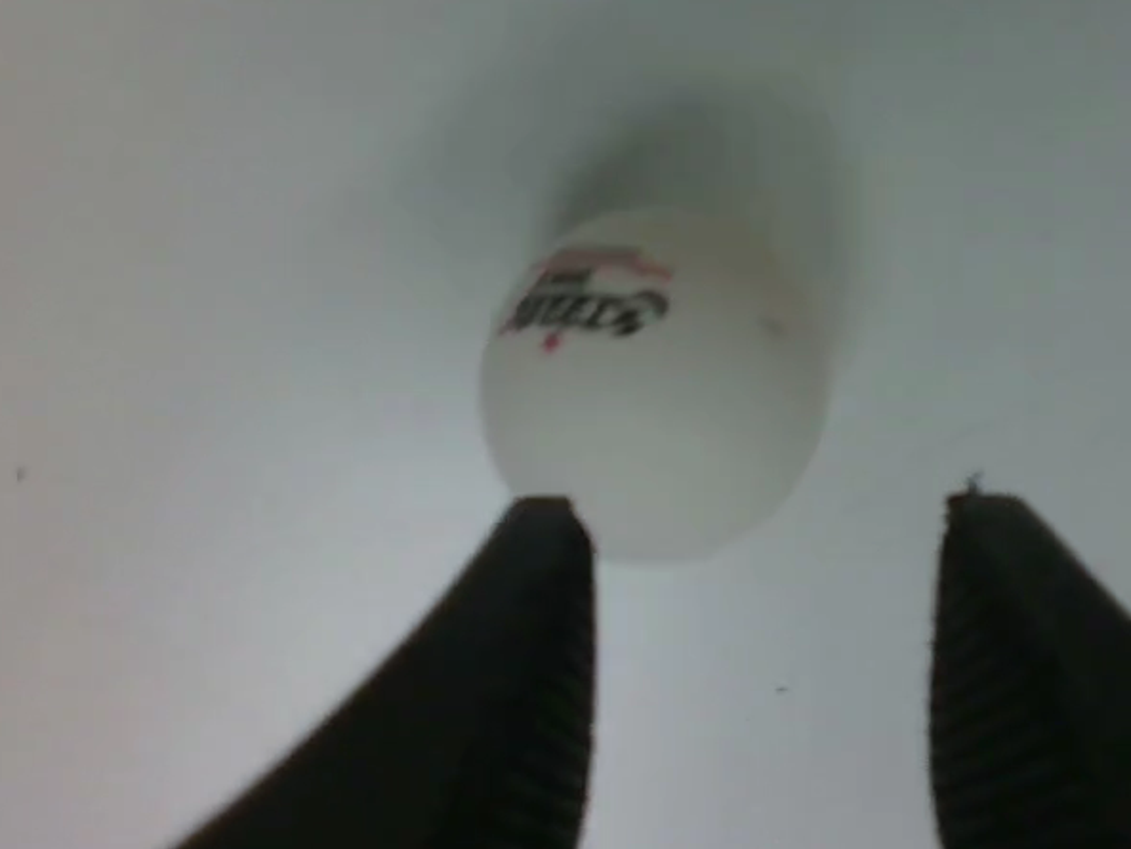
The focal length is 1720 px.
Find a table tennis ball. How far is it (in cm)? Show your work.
Location: (655, 359)
Edges: (521, 284), (798, 477)
Size in the image = sqrt((798 - 521)**2 + (477 - 284)**2) = 338 px
Actual size ~ 3.7 cm
Distance = focal length * actual size / size in the image = 1720 * 3.7 / 338 = 18.8 cm
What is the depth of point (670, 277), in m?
0.182
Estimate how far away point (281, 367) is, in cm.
21.7
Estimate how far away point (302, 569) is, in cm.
21.9
